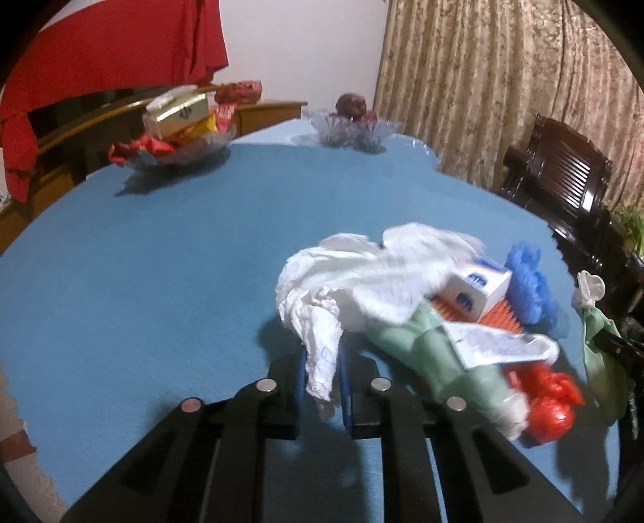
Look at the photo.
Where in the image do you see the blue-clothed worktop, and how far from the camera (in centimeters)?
x=201, y=262, 22.6 cm
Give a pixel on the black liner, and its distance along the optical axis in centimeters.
There isn't a black liner in this view.
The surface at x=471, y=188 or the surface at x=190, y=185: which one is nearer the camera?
the surface at x=190, y=185
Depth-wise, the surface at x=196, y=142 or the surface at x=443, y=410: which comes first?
the surface at x=443, y=410
